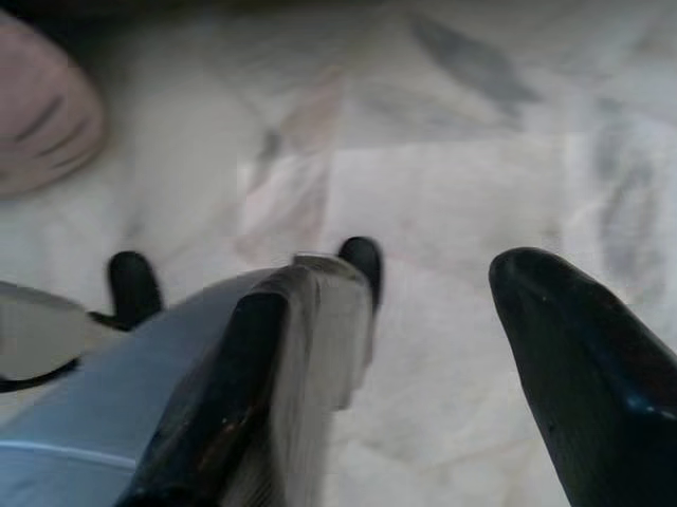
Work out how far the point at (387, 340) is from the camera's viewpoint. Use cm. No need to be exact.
61 cm

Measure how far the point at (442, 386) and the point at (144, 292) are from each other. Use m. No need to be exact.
0.43 m

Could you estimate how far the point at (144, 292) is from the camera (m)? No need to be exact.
0.57 m

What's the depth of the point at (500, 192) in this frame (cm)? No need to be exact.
59 cm

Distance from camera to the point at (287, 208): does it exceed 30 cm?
yes

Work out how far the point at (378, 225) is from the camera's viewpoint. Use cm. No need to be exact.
61 cm

